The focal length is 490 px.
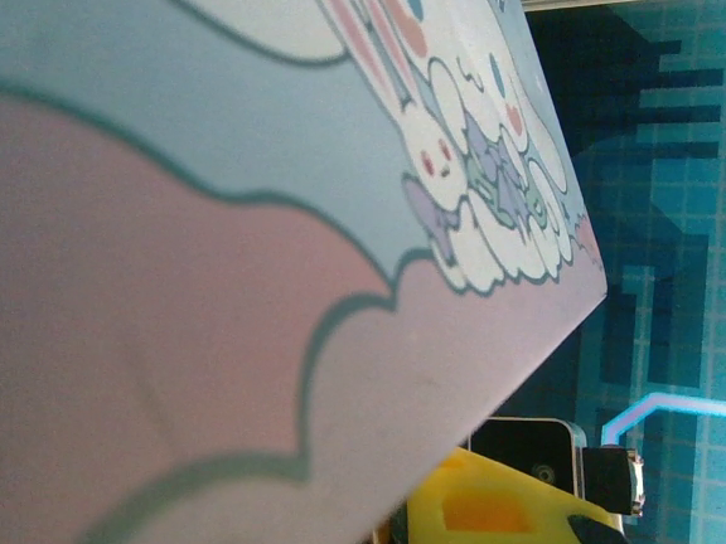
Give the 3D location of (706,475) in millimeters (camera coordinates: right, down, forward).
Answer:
(379, 225, 525)

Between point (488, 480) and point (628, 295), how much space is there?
0.58m

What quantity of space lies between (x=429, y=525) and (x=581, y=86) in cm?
66.6

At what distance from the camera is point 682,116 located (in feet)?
1.86

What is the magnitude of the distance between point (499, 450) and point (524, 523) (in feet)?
0.48

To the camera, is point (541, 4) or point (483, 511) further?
point (541, 4)

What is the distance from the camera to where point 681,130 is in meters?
0.57

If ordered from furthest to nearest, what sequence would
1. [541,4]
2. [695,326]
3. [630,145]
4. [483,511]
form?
[541,4]
[630,145]
[695,326]
[483,511]

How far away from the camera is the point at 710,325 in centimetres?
53.7

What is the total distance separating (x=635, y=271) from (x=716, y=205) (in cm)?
11.3

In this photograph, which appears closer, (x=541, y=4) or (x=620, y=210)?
(x=620, y=210)

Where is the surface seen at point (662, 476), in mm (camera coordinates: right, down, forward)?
(338, 231, 538)

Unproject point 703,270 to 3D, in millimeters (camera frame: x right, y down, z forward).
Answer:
(388, -2, 545)

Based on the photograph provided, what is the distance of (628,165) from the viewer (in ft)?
1.91

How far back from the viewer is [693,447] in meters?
0.53

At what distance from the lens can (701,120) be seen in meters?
0.56

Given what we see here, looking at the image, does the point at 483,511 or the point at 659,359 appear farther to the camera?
the point at 659,359

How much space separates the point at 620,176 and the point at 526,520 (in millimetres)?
618

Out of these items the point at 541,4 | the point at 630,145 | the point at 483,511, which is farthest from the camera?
the point at 541,4

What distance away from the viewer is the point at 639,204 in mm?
575

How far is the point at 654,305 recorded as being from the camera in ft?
1.83

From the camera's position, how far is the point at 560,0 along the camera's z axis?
61.2 cm

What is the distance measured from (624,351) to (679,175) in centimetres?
21.6
